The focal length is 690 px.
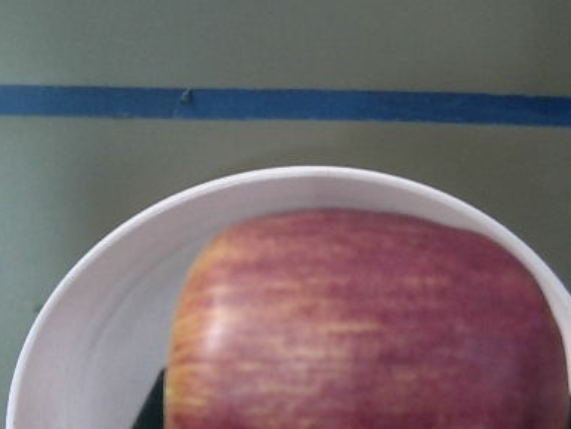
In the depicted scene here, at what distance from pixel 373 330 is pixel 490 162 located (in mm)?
122

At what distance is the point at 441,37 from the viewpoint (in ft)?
0.72

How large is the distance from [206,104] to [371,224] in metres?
0.10

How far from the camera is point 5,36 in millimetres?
221

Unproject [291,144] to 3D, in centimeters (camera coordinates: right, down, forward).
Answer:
(0.2, -2.3, 22.7)

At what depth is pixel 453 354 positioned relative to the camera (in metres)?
0.12

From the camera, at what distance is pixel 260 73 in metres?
0.22

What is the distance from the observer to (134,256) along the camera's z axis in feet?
0.70

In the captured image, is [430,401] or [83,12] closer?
[430,401]

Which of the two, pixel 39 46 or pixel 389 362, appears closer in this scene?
pixel 389 362

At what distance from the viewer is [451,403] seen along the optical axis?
0.382ft

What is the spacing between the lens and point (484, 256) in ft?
0.43

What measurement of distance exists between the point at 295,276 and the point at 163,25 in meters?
0.12

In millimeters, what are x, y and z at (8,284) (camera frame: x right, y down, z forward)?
(-95, 24, 239)

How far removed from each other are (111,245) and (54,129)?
0.157ft

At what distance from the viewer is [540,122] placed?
224 millimetres

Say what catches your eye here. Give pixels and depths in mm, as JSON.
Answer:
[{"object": "apple", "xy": [373, 357], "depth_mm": 121}]
